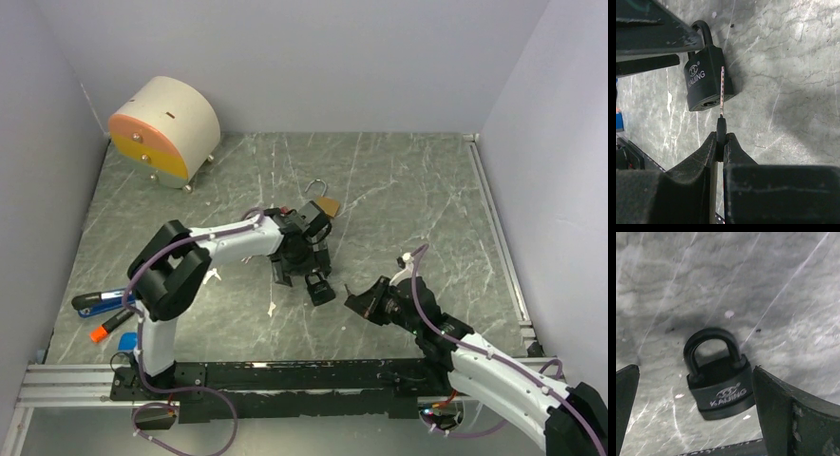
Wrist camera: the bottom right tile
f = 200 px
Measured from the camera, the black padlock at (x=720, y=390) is 16 centimetres away.
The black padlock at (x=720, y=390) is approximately 5 centimetres in width.
